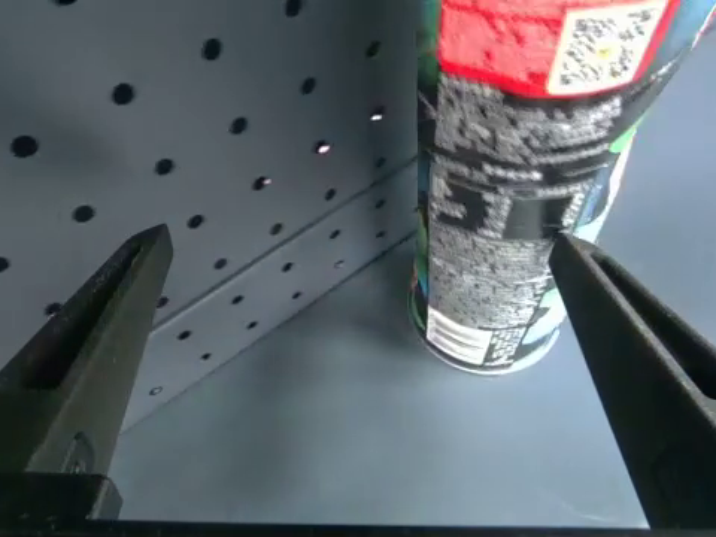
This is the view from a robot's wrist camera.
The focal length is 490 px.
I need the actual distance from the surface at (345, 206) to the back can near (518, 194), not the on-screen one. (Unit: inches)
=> 3.6
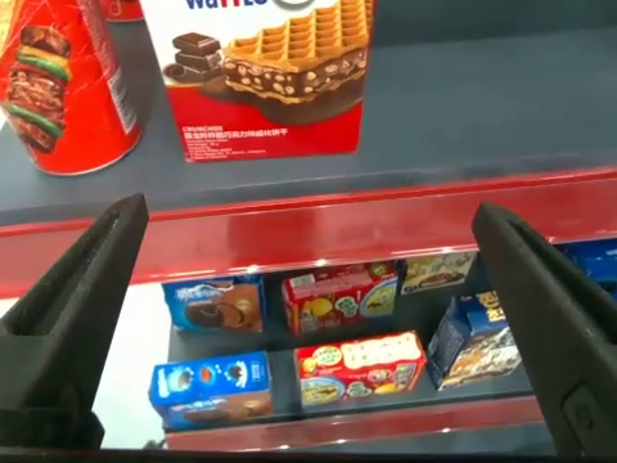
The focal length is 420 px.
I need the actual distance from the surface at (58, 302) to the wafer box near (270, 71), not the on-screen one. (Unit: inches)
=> 5.5
